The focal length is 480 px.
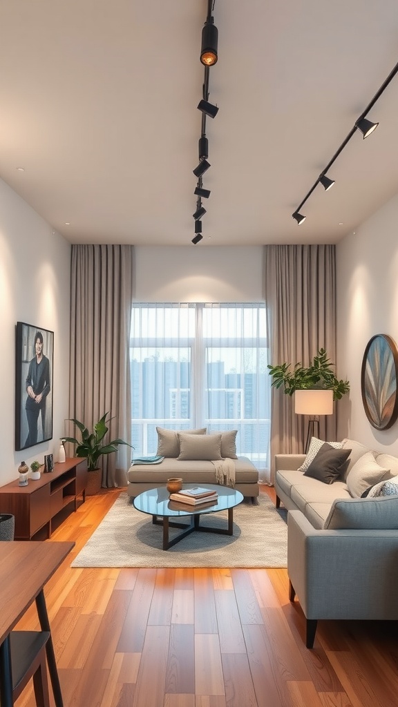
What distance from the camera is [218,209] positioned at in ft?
15.9

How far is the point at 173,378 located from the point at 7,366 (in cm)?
252

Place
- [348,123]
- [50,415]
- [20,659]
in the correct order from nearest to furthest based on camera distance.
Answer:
[20,659], [348,123], [50,415]

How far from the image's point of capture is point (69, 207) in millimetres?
4770

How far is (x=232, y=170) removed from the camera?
3.91 meters

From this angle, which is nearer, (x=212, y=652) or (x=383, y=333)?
(x=212, y=652)

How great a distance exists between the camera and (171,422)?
6.25 m

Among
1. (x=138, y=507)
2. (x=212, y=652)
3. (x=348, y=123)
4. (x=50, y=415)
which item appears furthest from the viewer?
(x=50, y=415)

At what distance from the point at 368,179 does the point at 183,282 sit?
2853 millimetres

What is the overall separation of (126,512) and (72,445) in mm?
1440

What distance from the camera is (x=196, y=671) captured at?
2.29 m

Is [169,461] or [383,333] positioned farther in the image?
[169,461]

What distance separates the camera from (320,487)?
4.20m

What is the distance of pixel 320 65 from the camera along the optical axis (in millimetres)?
2551

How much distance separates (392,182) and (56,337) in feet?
12.6

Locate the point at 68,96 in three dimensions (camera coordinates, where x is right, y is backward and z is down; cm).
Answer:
(-77, -285, -152)

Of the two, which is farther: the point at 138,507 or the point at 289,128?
the point at 138,507

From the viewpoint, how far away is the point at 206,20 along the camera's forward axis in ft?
7.25

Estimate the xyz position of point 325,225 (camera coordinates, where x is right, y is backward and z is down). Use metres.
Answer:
(1.39, -5.30, -1.41)

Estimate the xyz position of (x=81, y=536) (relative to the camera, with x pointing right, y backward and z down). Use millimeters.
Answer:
(-1042, -4258, 1617)

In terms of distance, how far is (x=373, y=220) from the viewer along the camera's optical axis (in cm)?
483

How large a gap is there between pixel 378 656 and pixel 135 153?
3.52m

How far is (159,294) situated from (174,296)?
20 cm
